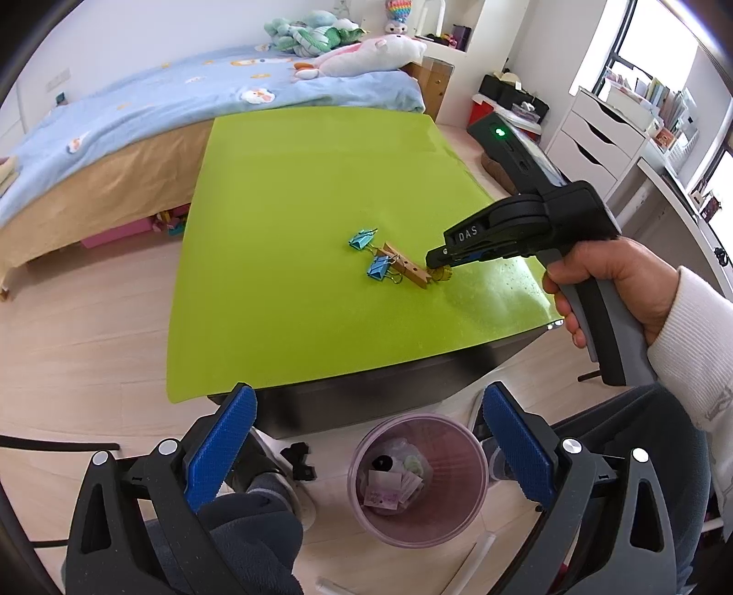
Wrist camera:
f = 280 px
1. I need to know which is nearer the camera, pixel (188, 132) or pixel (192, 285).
Pixel (192, 285).
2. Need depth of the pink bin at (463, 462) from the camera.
15.9 in.
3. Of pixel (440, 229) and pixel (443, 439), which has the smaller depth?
Pixel (440, 229).
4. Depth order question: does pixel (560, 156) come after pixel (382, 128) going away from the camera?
Yep.
